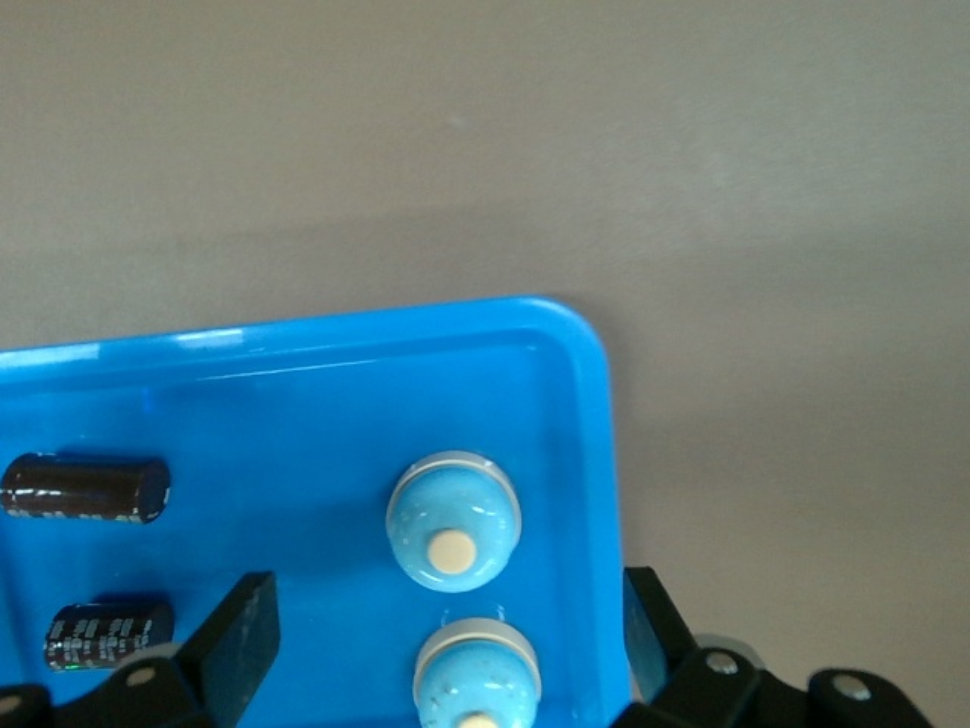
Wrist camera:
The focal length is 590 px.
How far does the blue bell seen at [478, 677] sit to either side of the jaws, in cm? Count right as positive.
+0.7

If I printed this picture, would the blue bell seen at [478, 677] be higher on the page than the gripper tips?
no

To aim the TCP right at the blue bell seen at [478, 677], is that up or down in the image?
down

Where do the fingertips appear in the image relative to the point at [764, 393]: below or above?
below

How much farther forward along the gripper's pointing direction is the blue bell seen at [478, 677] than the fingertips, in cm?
9.7

